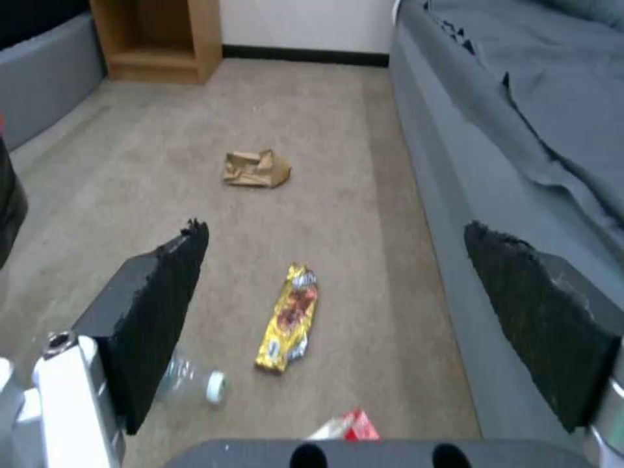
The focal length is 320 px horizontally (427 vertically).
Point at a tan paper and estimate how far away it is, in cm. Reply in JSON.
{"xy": [255, 169], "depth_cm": 85.1}
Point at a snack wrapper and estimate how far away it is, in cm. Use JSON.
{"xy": [289, 319], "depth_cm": 58.2}
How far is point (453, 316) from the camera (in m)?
0.585
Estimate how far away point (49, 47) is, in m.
1.041
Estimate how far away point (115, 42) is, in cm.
132.8
